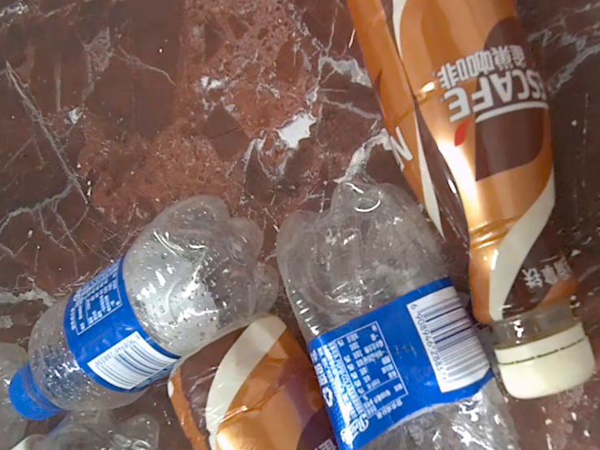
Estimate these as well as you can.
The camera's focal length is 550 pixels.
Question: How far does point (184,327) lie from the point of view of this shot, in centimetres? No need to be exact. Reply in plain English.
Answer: The distance between the camera and point (184,327) comes out to 23 cm.

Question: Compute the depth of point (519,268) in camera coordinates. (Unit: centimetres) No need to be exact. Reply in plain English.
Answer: From the lens, point (519,268) is about 18 cm away.

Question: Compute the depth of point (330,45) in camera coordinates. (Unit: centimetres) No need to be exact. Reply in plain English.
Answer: The range from the camera to point (330,45) is 28 cm.

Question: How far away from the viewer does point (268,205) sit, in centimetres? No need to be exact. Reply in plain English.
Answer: The z-distance from the camera to point (268,205) is 28 cm.

